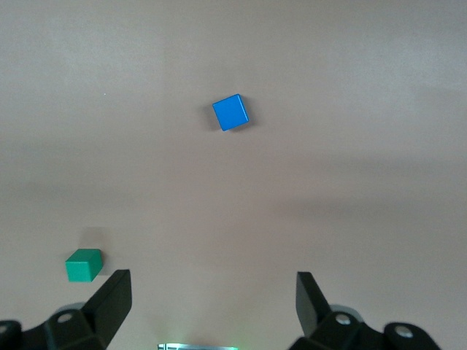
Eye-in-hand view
need width of the blue block @ (230,112)
The width across the blue block @ (230,112) works out to 4.7 cm.
Determine whether the blue block @ (230,112) or the green cube @ (83,265) is closer to the camera.
Depth-wise, of the blue block @ (230,112) and the green cube @ (83,265), the nearer is the blue block.
how far is it the blue block @ (230,112) to the green cube @ (83,265)
The estimated distance from the green cube @ (83,265) to the blue block @ (230,112) is 42.6 cm.
